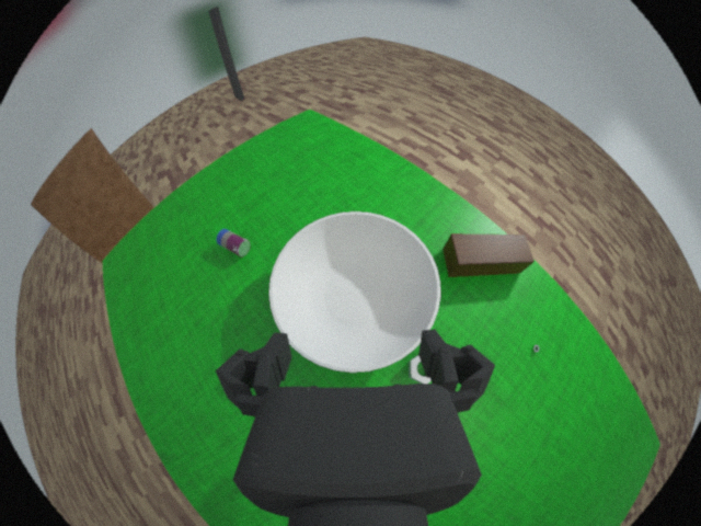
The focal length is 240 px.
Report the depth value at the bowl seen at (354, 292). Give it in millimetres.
Maybe 293 millimetres.

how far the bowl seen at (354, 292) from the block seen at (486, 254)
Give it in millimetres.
Around 177 millimetres, point to point.

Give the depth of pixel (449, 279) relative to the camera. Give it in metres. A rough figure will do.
It's about 0.30 metres away.

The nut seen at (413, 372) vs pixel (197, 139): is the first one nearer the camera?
yep

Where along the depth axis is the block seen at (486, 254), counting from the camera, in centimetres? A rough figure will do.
Depth: 27 centimetres.

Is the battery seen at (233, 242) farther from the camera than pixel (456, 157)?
nope

